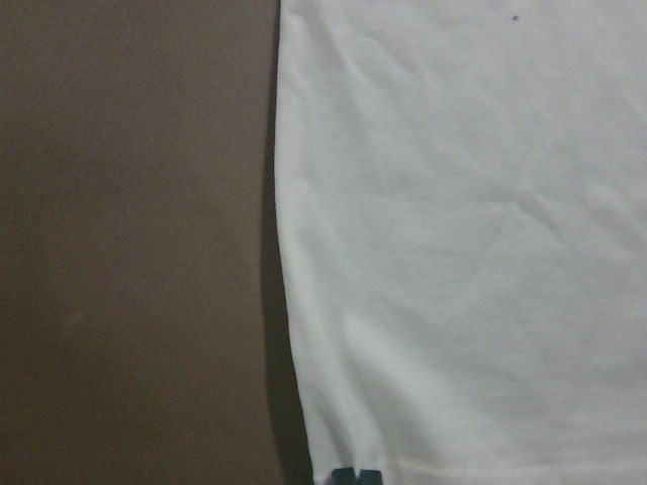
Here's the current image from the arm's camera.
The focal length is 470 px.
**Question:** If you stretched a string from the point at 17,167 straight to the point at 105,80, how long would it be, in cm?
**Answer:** Roughly 4.5 centimetres.

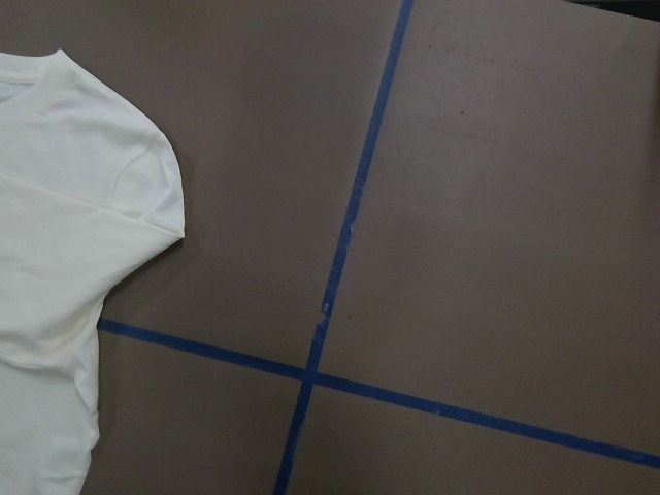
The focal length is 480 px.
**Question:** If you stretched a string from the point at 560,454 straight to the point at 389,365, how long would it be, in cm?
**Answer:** Roughly 15.7 centimetres.

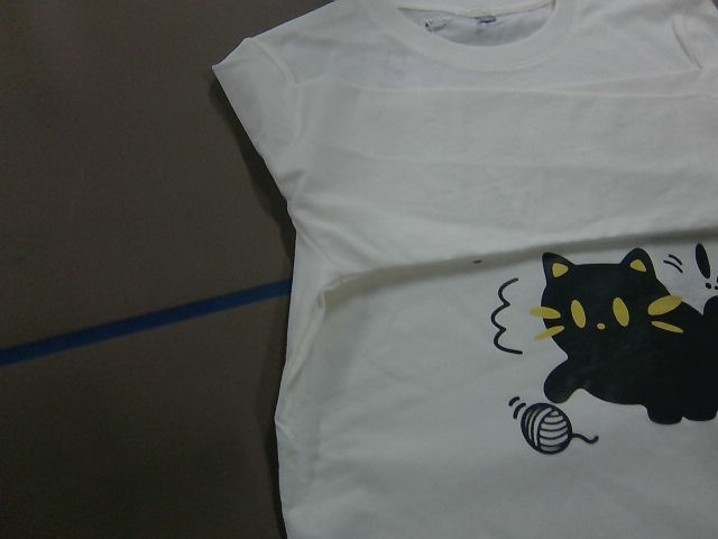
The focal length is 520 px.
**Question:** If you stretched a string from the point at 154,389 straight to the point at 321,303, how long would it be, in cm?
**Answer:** Roughly 10.7 centimetres.

